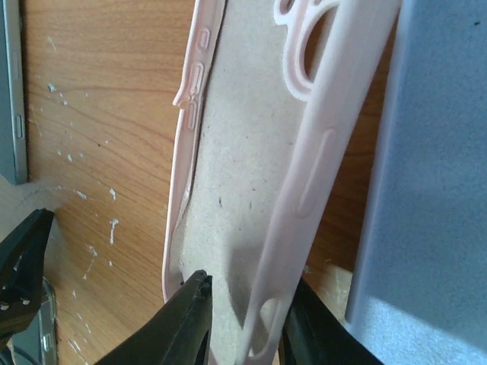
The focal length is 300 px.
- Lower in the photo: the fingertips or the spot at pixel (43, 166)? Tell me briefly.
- The fingertips are lower in the photo.
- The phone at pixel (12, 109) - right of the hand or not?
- no
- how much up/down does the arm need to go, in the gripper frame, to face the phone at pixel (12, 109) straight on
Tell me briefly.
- 2.4 cm up in the tool frame.
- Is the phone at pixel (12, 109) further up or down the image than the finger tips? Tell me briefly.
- The phone at pixel (12, 109) is further up in the image.
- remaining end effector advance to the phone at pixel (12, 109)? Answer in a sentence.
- That'd be 12.4 cm.
